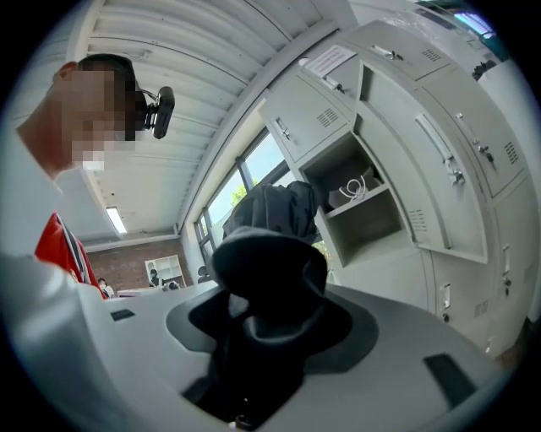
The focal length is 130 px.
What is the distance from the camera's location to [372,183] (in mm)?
453

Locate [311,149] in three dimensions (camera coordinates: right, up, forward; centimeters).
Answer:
(15.1, 25.1, 44.0)

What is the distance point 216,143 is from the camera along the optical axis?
1.608 meters

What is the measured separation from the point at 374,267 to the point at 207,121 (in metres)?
2.217

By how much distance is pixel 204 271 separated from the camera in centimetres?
200.4

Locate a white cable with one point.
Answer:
(355, 188)

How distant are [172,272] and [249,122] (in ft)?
13.864

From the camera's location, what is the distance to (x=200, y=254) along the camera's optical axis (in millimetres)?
3224

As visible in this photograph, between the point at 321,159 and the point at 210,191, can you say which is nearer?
the point at 321,159

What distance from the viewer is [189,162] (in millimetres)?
1933

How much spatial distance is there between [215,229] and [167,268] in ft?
7.338

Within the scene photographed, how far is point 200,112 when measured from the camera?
1.264 m

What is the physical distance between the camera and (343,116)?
343 millimetres

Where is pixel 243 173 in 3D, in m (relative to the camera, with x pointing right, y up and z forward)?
(-0.404, 0.625, 1.795)

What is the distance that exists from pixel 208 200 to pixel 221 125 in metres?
1.696

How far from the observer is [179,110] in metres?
1.104

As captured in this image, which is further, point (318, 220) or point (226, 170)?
point (226, 170)
